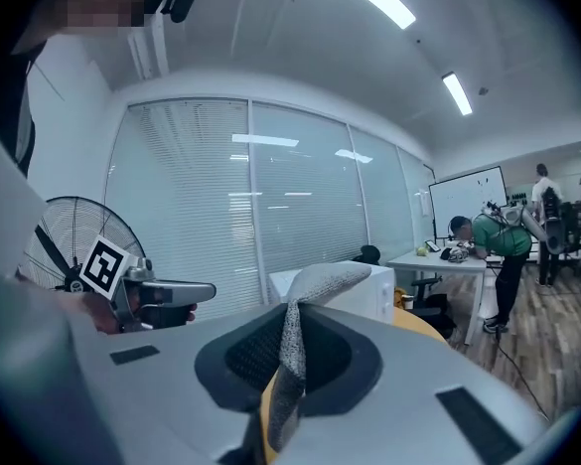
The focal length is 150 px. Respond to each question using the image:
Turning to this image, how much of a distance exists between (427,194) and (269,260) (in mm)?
3331

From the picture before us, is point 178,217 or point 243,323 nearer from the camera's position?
point 243,323

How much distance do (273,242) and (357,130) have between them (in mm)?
1755

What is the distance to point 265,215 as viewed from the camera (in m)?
1.058

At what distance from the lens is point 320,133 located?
1.334 metres

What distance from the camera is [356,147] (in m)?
1.537

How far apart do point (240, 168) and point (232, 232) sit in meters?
0.463

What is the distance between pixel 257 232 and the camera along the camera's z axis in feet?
3.364

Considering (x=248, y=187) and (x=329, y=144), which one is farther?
(x=329, y=144)

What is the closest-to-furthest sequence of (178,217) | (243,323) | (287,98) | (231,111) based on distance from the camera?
(243,323) → (178,217) → (231,111) → (287,98)

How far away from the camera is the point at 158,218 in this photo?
0.766m

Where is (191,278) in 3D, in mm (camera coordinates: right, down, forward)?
(-623, 291, 824)

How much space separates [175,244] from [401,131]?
376.0cm

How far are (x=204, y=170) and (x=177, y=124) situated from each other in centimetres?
46.7

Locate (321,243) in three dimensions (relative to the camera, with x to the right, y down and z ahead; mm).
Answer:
(255, 95, 1225)

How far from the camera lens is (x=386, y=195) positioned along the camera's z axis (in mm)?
1686

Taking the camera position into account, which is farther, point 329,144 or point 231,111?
point 329,144

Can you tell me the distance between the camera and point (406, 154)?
7.002 ft

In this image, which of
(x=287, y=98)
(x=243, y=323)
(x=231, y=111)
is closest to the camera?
(x=243, y=323)

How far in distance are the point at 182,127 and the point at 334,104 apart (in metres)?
1.677

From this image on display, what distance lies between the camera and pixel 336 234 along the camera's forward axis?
1.295 meters

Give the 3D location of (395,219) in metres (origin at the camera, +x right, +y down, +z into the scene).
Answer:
(1.377, -0.173, 1.724)

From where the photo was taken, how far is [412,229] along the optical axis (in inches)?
75.39
